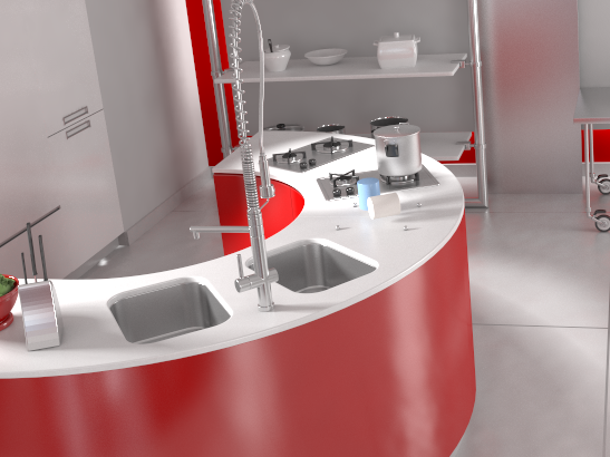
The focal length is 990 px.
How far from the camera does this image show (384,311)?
3.06 m

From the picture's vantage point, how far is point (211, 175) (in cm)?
727

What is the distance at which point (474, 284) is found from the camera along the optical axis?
5043mm

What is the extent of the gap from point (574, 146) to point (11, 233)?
10.9ft

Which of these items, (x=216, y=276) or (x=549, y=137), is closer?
(x=216, y=276)

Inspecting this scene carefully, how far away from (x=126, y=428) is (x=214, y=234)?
339cm

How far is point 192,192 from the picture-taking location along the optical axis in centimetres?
698

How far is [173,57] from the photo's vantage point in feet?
22.0

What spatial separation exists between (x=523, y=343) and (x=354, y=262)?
1418mm

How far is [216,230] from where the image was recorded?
290 cm

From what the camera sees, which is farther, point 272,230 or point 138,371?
point 272,230

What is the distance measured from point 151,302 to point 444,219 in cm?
105

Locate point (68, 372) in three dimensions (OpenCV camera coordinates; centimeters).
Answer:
(-63, 39, 276)

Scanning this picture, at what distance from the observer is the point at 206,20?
617cm

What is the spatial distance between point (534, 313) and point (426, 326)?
61.8 inches

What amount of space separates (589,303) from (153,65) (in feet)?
10.6

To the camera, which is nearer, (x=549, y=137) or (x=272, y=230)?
(x=272, y=230)

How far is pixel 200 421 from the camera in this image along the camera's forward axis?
2.85 m

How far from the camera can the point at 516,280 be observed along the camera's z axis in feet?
16.5

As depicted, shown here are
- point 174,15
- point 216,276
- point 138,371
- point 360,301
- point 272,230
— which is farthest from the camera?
point 174,15

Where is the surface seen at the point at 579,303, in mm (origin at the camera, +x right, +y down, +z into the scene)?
(1317, 363, 4701)

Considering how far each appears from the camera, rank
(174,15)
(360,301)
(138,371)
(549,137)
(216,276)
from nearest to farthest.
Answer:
(138,371), (360,301), (216,276), (549,137), (174,15)

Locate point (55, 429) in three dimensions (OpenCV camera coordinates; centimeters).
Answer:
(-68, 55, 282)
